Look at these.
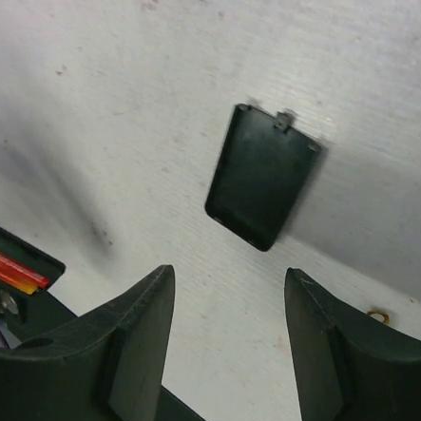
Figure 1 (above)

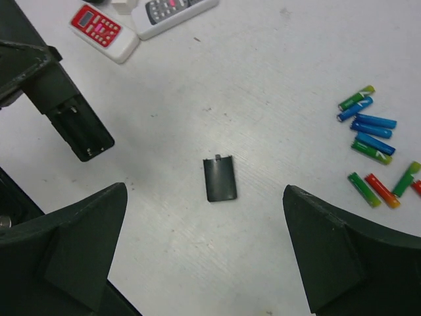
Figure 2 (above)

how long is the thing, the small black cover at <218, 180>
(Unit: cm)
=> Approximately 6.0 cm
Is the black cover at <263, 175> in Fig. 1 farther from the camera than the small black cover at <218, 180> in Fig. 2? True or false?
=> False
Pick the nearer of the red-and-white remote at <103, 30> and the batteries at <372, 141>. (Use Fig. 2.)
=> The batteries
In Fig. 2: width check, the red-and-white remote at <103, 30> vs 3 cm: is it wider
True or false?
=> True
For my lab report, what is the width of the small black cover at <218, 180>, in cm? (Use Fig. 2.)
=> Approximately 3.8 cm
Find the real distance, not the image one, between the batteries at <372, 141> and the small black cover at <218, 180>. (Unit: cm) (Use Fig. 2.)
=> Approximately 18.4 cm
